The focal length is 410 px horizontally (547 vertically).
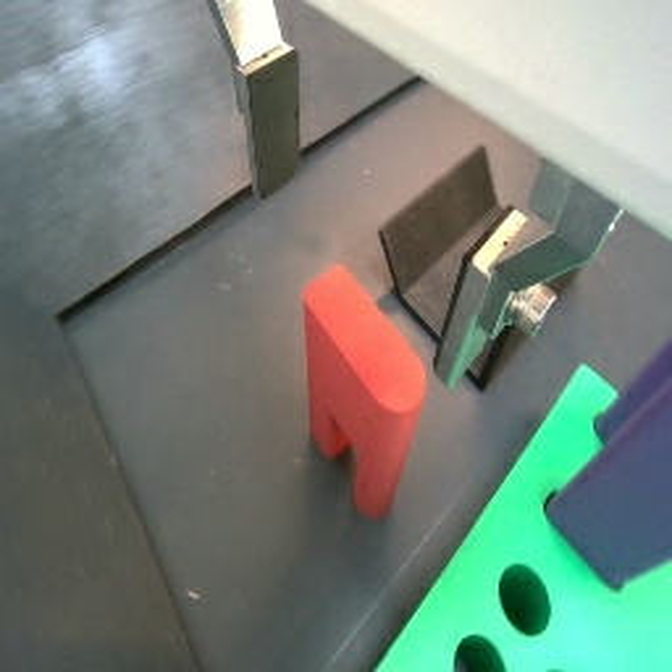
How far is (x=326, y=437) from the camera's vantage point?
24.2 cm

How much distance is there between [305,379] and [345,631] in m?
0.12

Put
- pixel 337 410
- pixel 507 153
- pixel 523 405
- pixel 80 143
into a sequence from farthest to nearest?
1. pixel 507 153
2. pixel 80 143
3. pixel 523 405
4. pixel 337 410

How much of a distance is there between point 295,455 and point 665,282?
12.10 inches

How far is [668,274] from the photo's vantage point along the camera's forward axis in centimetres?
32.6

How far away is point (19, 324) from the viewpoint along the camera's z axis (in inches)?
10.40

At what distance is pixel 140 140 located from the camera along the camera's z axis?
0.31 metres

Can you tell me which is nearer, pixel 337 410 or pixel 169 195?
pixel 337 410

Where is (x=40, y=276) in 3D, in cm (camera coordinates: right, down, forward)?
(-20.3, -3.3, 28.8)

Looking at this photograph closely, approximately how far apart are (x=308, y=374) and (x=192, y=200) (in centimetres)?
18.0

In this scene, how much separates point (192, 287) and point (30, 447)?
0.14m

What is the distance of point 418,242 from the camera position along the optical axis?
309mm

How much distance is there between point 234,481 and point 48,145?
22.2cm

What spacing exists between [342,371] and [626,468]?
0.11 m

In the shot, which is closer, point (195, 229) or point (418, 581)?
point (418, 581)

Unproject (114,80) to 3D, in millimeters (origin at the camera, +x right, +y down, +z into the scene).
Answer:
(-160, -146, 305)

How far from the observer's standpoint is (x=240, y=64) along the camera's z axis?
0.13 meters

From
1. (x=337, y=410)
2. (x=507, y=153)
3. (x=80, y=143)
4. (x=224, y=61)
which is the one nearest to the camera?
(x=337, y=410)

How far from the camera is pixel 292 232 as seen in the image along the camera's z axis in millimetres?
344

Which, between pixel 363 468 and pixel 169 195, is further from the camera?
pixel 169 195

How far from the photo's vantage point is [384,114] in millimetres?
419

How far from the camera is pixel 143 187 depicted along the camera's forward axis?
316 mm

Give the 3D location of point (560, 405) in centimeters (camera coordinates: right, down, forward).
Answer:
(12.4, 2.7, 21.8)
